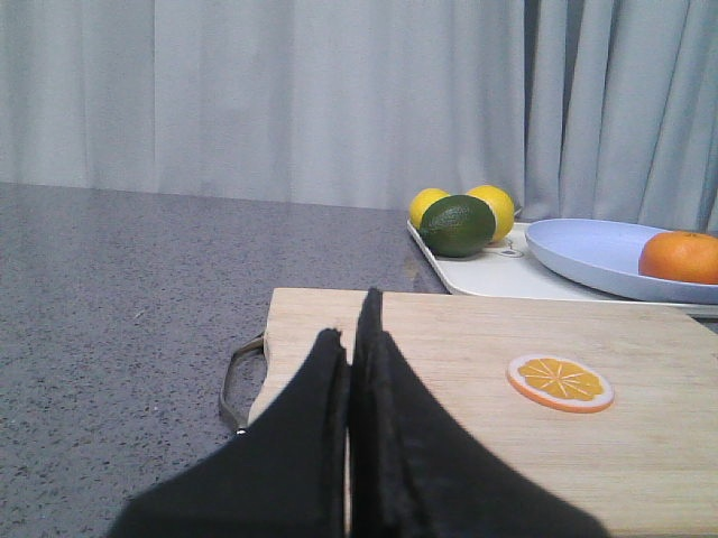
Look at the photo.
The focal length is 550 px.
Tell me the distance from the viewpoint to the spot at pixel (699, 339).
approx. 0.40 m

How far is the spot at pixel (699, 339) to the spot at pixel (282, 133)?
approx. 0.54 m

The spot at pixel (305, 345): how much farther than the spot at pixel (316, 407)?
approx. 0.25 m

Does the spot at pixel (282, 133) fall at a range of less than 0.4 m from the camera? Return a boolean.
false

